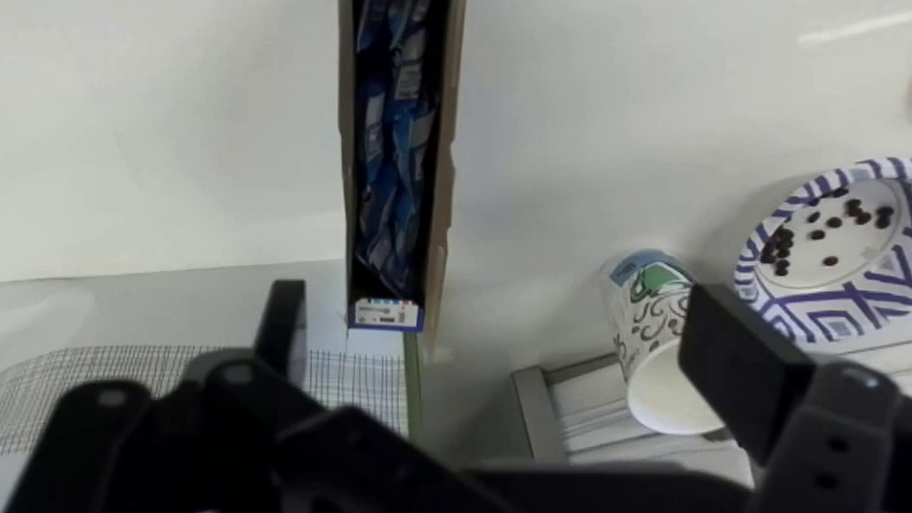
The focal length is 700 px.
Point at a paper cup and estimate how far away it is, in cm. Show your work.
Pixel: (648, 301)
Opposite edges: (640, 252), (679, 434)
Size in pixels = sqrt((679 - 640)**2 + (434 - 252)**2) = 186 px
Actual size ~ 12.7 cm
Depth = focal length * actual size / size in pixels = 700 * 12.7 / 186 = 47.8 cm
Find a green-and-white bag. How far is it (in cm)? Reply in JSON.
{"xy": [2, 377], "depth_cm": 46.5}
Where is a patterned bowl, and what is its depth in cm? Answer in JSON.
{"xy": [863, 301], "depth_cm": 51.1}
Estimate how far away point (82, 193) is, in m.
0.489
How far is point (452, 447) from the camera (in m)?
0.633
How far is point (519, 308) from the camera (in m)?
0.543
